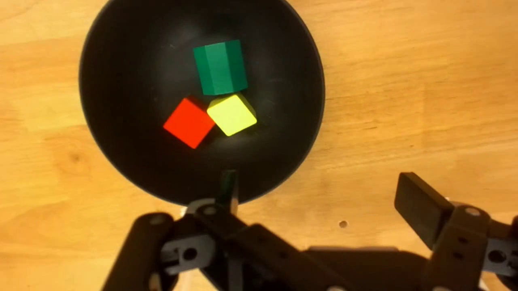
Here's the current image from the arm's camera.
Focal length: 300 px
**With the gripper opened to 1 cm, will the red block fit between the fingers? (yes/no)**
No

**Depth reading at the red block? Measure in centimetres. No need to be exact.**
25 cm

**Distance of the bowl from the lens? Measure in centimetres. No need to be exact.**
26 cm

